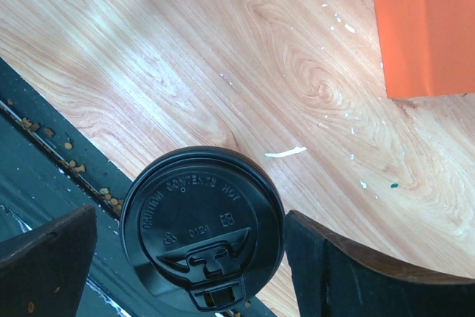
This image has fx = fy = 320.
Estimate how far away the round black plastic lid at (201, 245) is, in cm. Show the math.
Real size ≈ 8.3 cm
Edges: (200, 311), (203, 146)
Size in pixels = √((203 - 200)² + (311 - 146)²) = 165 px
Depth = focal length · real size / size in pixels = 320 · 8.3 / 165 = 16.1 cm
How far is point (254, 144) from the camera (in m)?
0.26
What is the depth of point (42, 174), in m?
0.28
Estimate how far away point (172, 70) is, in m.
0.26
